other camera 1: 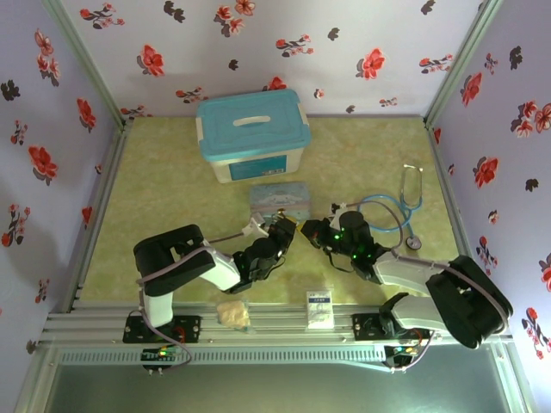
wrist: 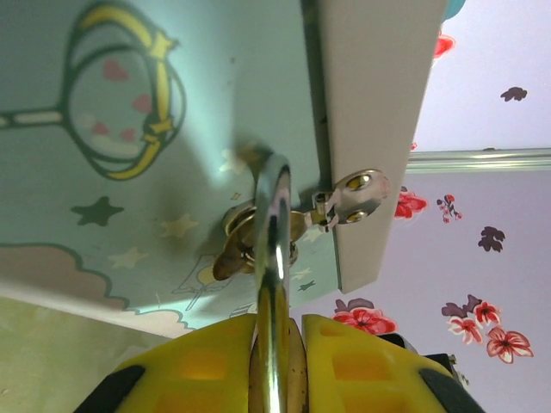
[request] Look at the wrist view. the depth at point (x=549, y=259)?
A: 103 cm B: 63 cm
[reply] B
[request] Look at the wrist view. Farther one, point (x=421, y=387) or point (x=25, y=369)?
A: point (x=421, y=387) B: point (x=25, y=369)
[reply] B
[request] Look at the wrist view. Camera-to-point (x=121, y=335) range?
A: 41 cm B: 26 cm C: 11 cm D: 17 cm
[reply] D
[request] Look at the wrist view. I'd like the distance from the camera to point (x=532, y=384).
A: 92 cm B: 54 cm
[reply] B
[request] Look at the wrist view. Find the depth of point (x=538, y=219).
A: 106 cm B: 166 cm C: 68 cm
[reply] C
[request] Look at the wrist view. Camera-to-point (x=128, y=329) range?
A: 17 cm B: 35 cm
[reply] A
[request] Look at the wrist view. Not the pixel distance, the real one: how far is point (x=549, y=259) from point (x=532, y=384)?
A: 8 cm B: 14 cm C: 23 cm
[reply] C
